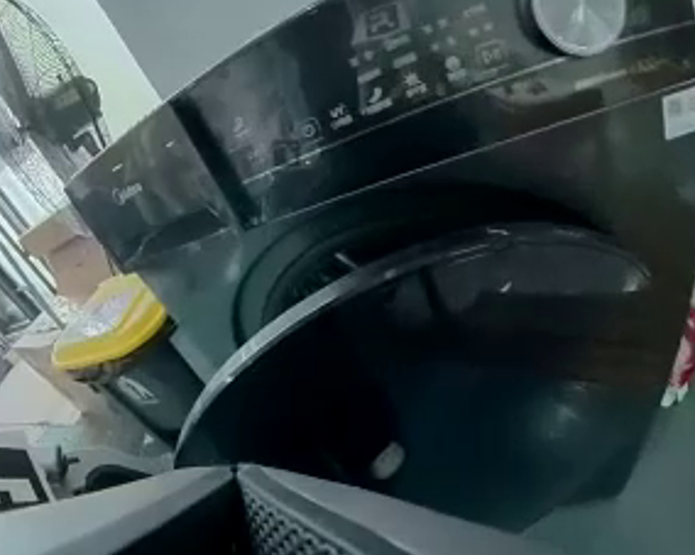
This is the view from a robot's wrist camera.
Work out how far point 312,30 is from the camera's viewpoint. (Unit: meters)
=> 0.234 m
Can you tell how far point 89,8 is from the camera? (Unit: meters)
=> 1.072 m
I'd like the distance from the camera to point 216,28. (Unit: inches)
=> 34.9 in
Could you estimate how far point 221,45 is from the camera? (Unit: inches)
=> 36.0 in
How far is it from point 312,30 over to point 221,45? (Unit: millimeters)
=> 898 mm
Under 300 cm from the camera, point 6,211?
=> Yes
